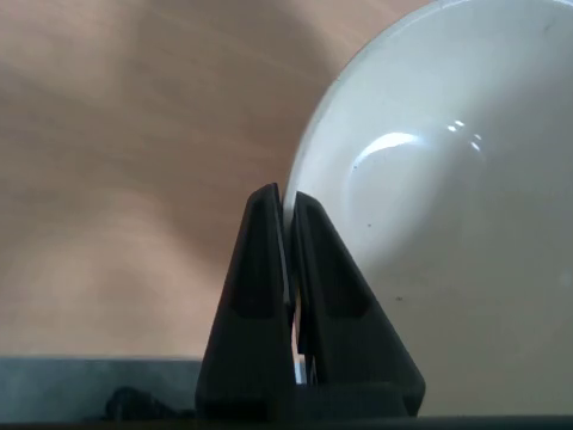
1. Depth of the bowl seen at 470,204 from the viewer? Answer in a sentence.
It's 173 millimeters away.
2. Please compute the straight-line distance between the bowl seen at 470,204 and the spot at pixel 227,41. Answer in a sentence.
It comes to 134 millimeters.
3. Could you estimate how far the spot at pixel 529,206 is from the camera? Tell me briefly.
Roughly 168 millimeters.
4. Report the depth value at the spot at pixel 151,237. Answer in a sentence.
It's 144 millimeters away.
5. depth from camera for the spot at pixel 228,79
Tell me briefly.
Approximately 181 millimeters.
6. How far does the spot at pixel 555,104 sit from the spot at pixel 151,237? Tell me briefly.
About 159 millimeters.
7. How much farther from the camera is the spot at pixel 276,83 than the spot at pixel 438,48? Answer in a sentence.
It's 65 millimeters deeper.
